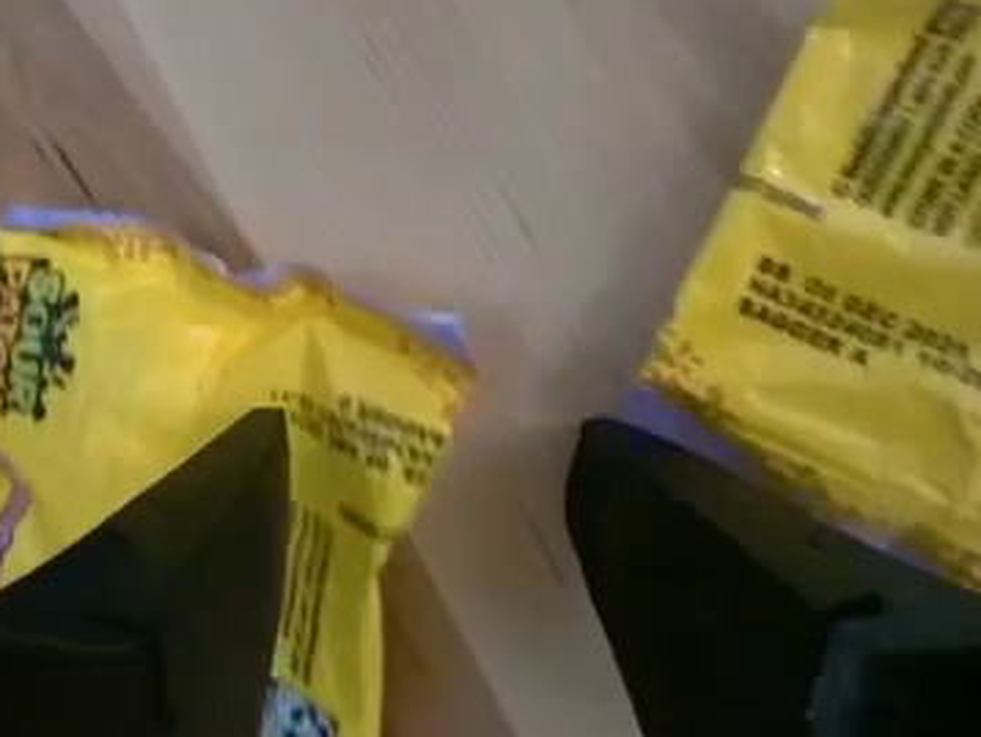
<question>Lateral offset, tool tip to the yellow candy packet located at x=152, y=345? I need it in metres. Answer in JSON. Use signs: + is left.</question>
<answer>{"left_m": 0.035}</answer>
